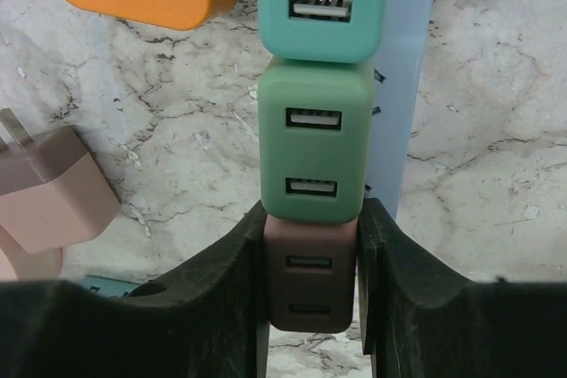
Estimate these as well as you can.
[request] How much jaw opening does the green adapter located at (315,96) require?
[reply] about 1.0 inches
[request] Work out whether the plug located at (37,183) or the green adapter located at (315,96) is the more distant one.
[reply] the plug
